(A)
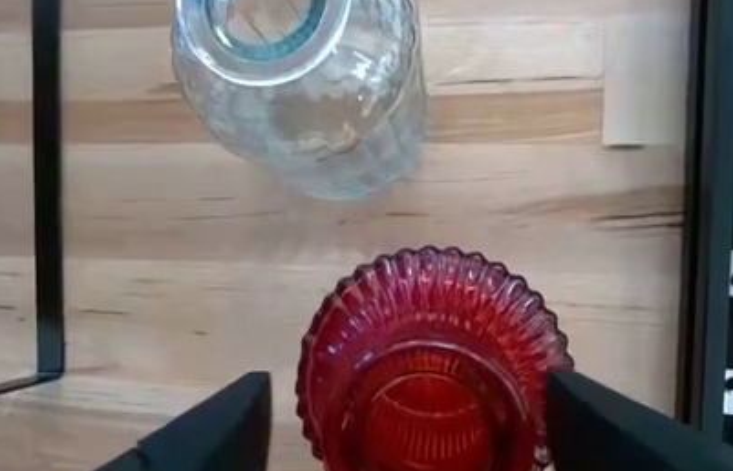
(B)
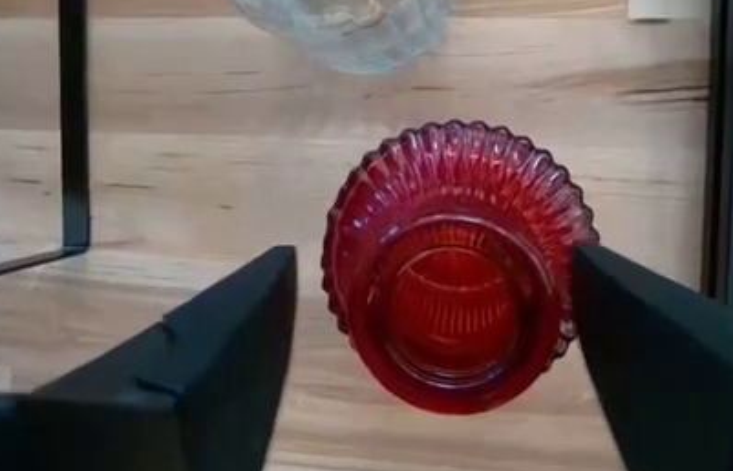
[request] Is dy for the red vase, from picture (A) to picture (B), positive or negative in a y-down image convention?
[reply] negative
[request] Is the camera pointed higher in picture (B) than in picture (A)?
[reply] no
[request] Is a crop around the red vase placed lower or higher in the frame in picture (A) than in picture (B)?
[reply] lower
